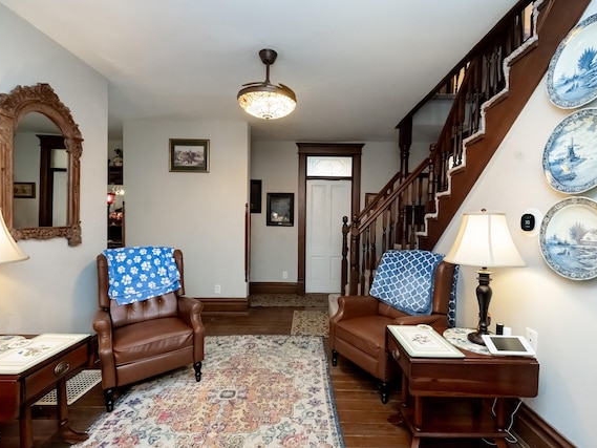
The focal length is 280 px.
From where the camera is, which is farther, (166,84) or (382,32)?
(166,84)

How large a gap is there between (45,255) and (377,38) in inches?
115

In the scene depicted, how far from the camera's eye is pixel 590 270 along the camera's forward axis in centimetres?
129

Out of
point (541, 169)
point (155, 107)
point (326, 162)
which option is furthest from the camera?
point (326, 162)

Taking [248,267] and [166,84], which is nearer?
[166,84]

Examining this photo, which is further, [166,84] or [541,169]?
[166,84]

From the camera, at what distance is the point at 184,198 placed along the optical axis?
3977 mm

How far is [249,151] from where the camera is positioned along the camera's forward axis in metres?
4.13

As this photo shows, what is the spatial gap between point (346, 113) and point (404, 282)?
2.23m

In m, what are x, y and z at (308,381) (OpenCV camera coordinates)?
(0.09, 1.29, 2.32)

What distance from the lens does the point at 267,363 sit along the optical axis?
2.61 meters

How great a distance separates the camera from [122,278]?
245 centimetres

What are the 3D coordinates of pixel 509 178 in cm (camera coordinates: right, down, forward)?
(139, -30, 185)

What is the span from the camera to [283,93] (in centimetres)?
216

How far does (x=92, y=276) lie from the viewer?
2.63m

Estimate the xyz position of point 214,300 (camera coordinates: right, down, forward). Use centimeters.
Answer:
(-117, 107, 399)

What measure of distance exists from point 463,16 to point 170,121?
3.53m

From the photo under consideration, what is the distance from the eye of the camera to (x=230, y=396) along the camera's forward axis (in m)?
2.13

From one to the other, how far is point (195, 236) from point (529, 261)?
3.64m

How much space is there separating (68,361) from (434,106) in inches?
181

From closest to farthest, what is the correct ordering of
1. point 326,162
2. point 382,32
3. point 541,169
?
point 541,169
point 382,32
point 326,162

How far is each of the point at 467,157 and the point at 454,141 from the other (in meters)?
0.49

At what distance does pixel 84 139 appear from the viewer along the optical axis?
253 cm
